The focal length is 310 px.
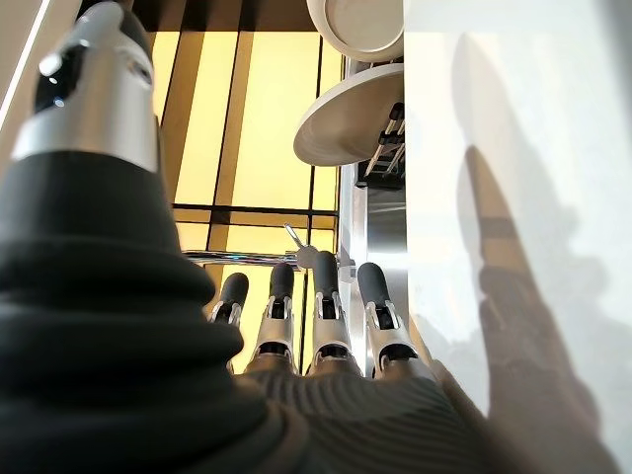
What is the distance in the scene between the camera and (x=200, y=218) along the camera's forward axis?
0.823m

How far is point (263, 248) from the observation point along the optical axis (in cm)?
80.4

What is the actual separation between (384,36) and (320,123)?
22.6 centimetres

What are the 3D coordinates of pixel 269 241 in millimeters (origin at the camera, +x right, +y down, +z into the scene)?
(-63, 63, 805)

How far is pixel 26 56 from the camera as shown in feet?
2.551

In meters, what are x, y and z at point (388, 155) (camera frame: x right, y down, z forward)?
(0.153, -0.099, 0.497)

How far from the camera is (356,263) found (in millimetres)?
592

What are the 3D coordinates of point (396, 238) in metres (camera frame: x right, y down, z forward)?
(0.197, 0.040, 0.591)

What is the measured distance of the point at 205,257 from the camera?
25.86 inches

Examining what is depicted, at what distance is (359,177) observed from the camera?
0.595m

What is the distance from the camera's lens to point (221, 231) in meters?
0.818

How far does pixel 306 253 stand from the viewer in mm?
601

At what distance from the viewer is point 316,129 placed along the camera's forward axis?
0.376m
